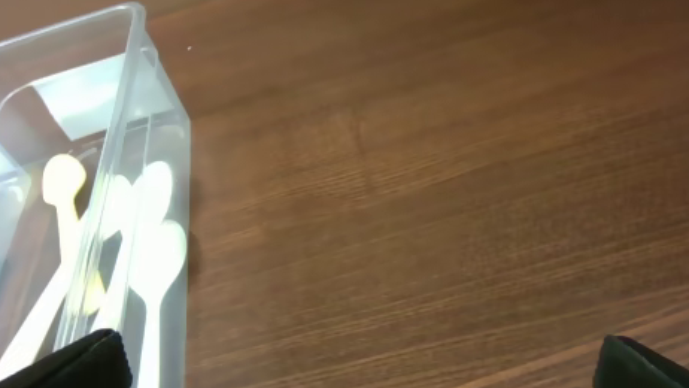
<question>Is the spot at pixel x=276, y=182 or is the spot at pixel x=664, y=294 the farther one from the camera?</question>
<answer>the spot at pixel x=276, y=182</answer>
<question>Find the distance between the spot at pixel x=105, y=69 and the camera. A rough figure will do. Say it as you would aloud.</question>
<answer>thirty-seven centimetres</answer>
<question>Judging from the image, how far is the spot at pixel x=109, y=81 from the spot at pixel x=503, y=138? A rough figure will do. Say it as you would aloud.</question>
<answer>thirty centimetres</answer>
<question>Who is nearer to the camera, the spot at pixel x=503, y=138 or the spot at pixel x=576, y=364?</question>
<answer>the spot at pixel x=576, y=364</answer>
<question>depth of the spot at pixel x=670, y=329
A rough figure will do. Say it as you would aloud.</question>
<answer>twenty-one centimetres</answer>
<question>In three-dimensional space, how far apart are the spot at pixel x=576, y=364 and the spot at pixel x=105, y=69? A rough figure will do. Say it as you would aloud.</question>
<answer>thirty-seven centimetres</answer>
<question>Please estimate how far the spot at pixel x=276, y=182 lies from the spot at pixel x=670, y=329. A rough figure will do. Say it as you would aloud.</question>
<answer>twenty-four centimetres</answer>
